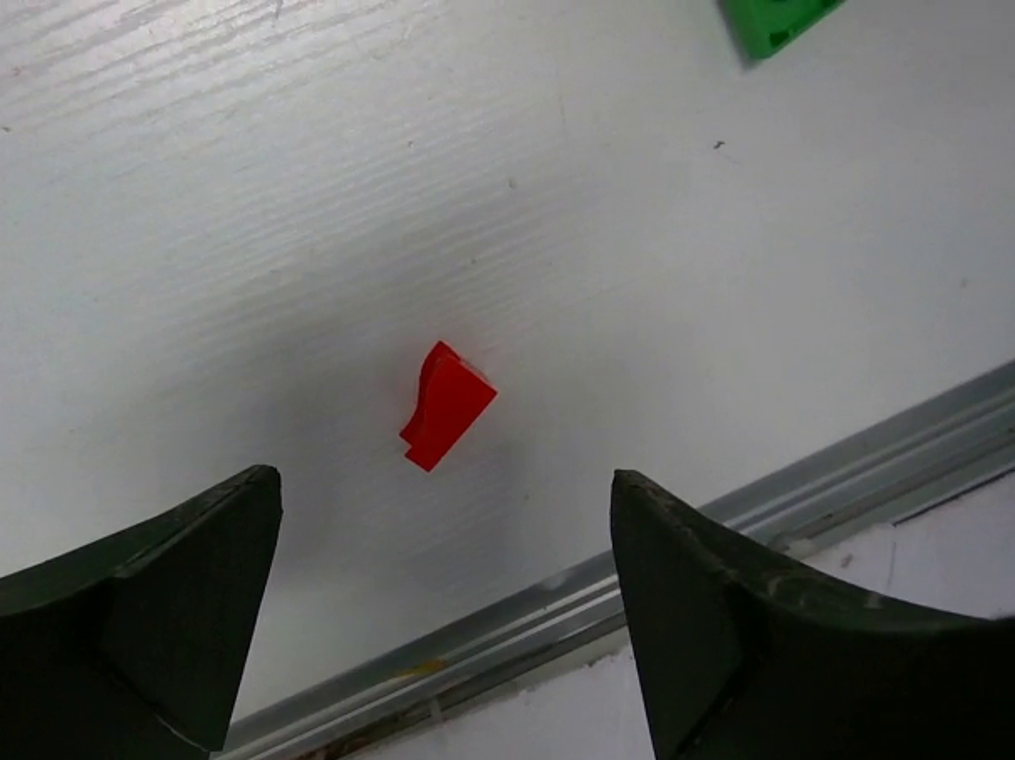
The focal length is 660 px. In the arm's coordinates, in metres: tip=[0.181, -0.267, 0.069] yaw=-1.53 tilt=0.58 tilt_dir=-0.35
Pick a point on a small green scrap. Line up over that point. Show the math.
Small green scrap: at (759, 37)
Spot straight below the gripper: (404, 399)
Offset right in the picture ≈ 0.096 m
Offset up in the picture ≈ 0.099 m
Picture right, in the arm's axes = (cos(yaw), sin(yaw)) = (cos(-1.53), sin(-1.53)) = (0.041, -0.999)
Picture up, in the arm's axes = (-sin(yaw), cos(yaw)) = (0.999, 0.041)
Move = offset right × picture right + offset up × picture up = 0.096 × (0.041, -0.999) + 0.099 × (0.999, 0.041) = (0.103, -0.092) m
Goal = tip + move = (0.181, -0.267) + (0.103, -0.092) = (0.284, -0.359) m
Distance to move = √(0.103² + (-0.092)²) = 0.138 m
Lined up to begin with (within 0.02 m)? 0.138 ≥ 0.02, so no
